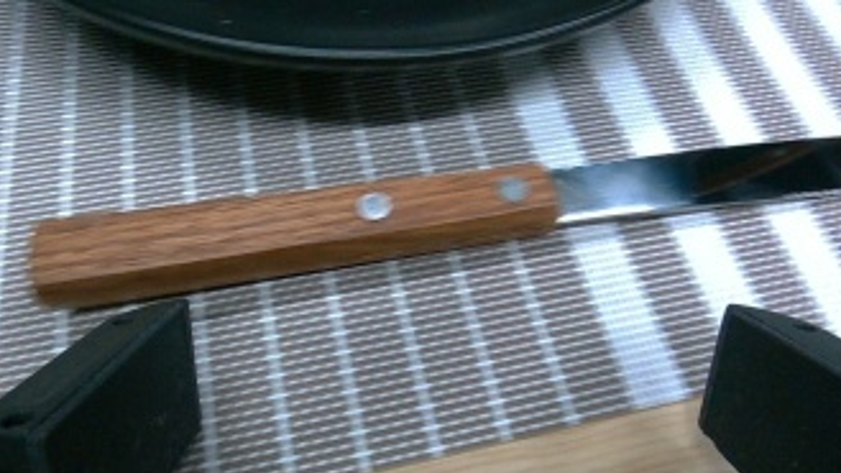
Which side edge of the image is the lighter wooden handle close to, right or left?
A: left B: right
A
Of two statements, 'the lighter wooden handle is left of the centre' and 'the lighter wooden handle is right of the centre', which is false, the first or the second?
A: the second B: the first
A
